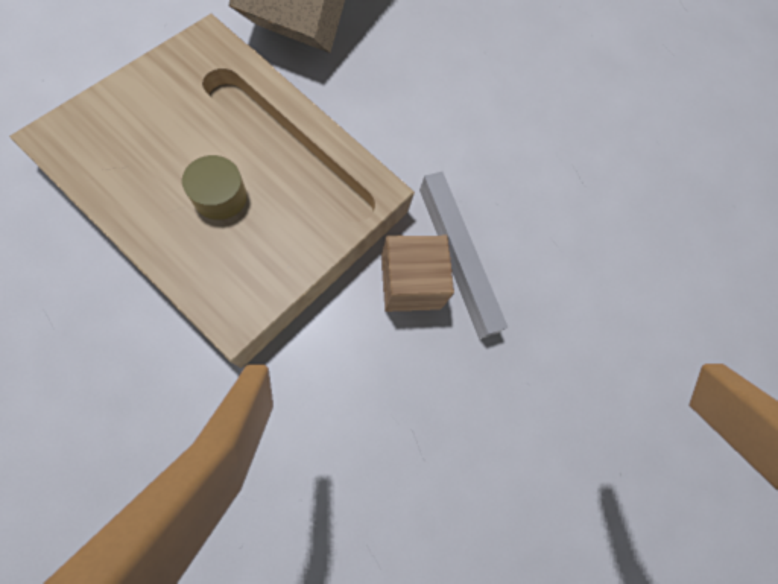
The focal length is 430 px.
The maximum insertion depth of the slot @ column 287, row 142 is 1 centimeter.
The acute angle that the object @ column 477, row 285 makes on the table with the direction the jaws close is 71 degrees.
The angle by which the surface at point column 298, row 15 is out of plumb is 52 degrees.
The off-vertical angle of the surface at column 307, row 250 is 90 degrees.
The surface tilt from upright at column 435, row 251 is 90 degrees.
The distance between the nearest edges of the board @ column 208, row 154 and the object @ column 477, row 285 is 1 centimeter.
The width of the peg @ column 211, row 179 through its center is 2 centimeters.
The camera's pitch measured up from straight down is 19 degrees.
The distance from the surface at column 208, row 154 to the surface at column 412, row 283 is 10 centimeters.
